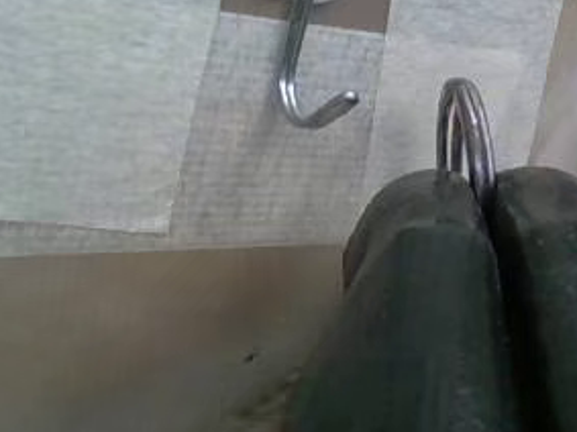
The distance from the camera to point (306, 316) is 131 millimeters.
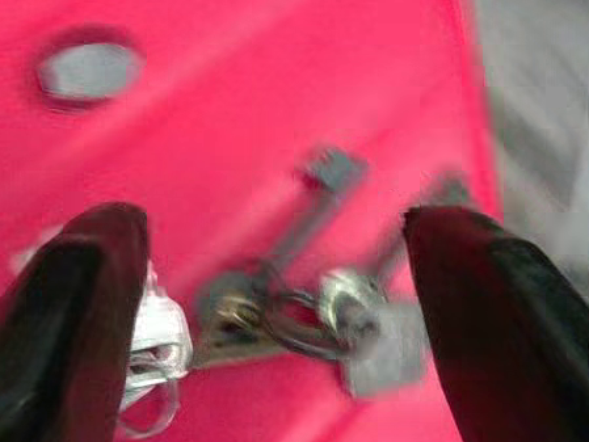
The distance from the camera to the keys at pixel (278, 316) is 138 millimeters.
